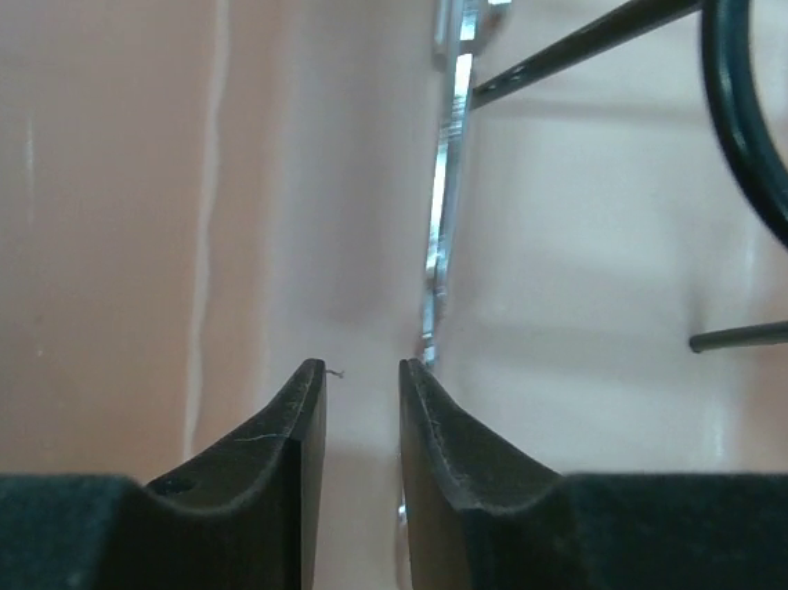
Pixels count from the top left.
Q: If a push sent the tripod located at (722, 78) sliding toward the forceps located at (448, 174), which direction would it head from the camera's viewpoint, left or right?
A: left
Q: If this photo were flipped top-to-bottom, would the forceps located at (448, 174) appear to the right or left of the tripod located at (722, 78)?
A: left
